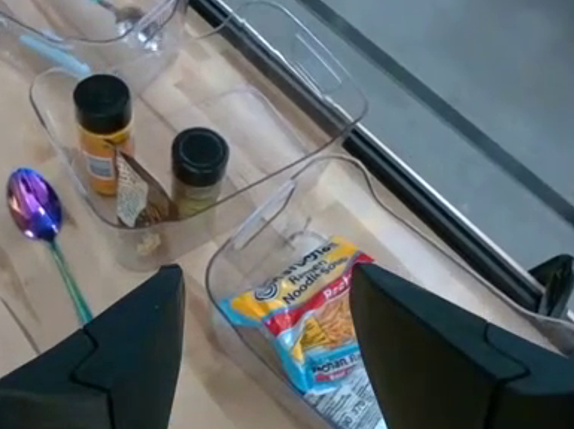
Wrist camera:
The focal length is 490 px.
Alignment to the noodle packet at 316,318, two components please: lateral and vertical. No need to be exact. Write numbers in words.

right: fifty-two millimetres, down: one hundred forty-eight millimetres

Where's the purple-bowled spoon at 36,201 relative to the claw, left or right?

left

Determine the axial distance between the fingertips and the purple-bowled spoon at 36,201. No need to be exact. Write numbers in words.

three hundred one millimetres

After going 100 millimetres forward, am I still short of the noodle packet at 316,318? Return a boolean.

true

